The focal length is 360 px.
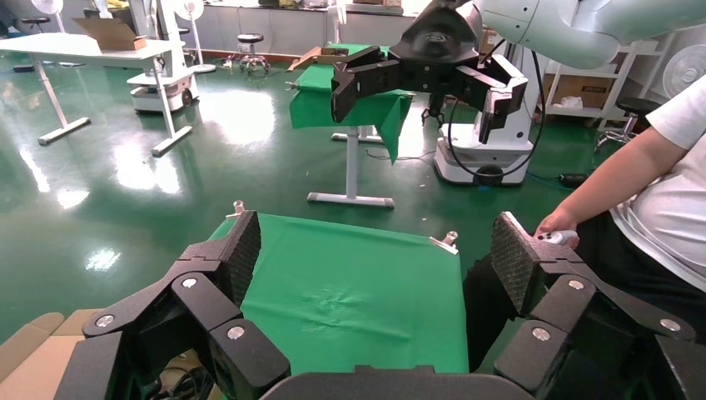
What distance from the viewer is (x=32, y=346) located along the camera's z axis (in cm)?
60.8

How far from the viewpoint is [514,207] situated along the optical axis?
7.707 ft

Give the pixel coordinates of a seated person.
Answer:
(649,192)
